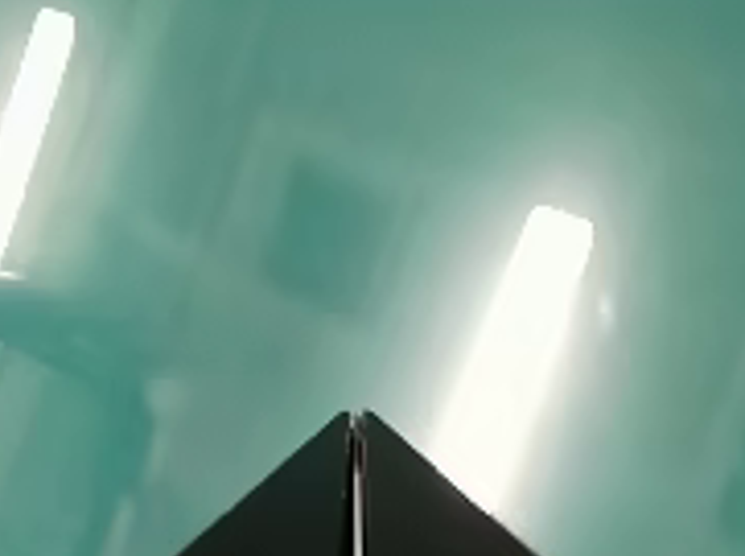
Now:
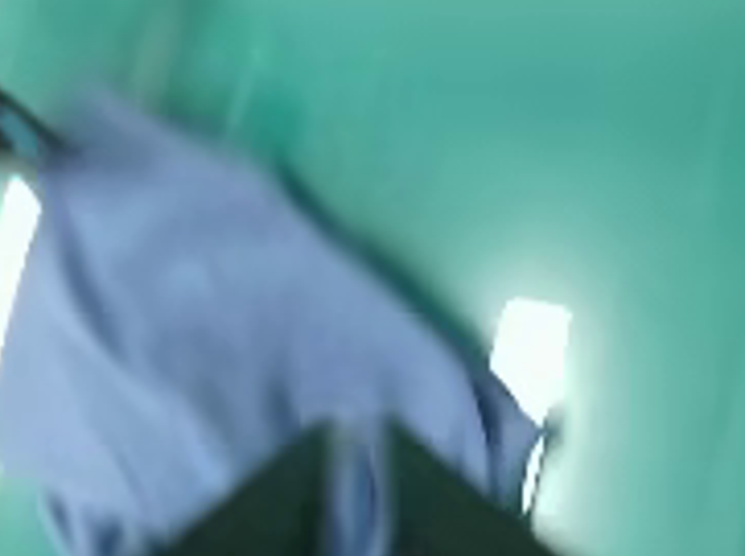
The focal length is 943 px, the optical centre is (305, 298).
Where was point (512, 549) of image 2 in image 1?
on the gripper
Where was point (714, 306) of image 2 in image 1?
out of view
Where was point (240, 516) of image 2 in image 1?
on the gripper
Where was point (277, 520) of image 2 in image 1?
on the gripper
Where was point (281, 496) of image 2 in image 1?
on the gripper
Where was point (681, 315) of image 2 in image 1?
out of view
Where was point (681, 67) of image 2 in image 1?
out of view
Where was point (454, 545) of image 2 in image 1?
on the gripper
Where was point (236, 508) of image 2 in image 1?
on the gripper
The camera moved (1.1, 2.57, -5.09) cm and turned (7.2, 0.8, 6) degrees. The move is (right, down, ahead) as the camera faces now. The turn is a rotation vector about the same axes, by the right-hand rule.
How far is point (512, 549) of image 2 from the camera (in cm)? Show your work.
Same point in image 1: it moves with the camera, so can't triangulate
Estimated depth ~ 11.5 cm
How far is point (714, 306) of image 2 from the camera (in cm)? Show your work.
Same point in image 1: out of view, so can't triangulate
Estimated depth ~ 38.8 cm
